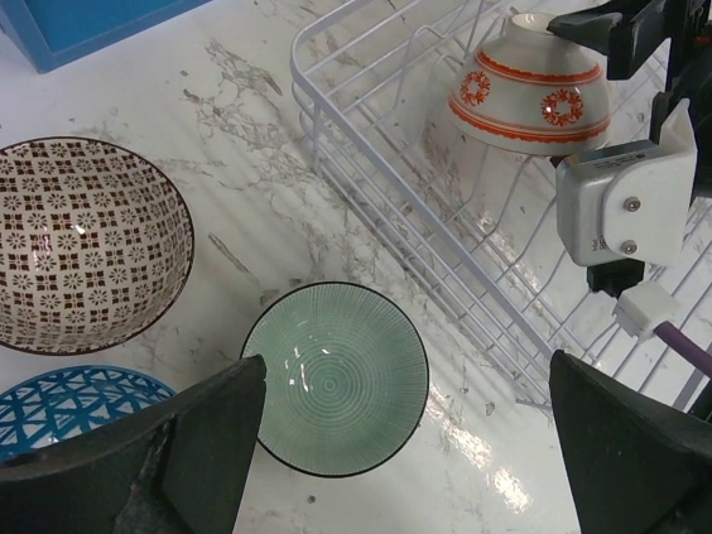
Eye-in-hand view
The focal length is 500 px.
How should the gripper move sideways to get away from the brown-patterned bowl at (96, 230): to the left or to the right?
right
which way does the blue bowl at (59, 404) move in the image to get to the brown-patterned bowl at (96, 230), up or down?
up
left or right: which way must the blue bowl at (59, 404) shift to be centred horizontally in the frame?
right
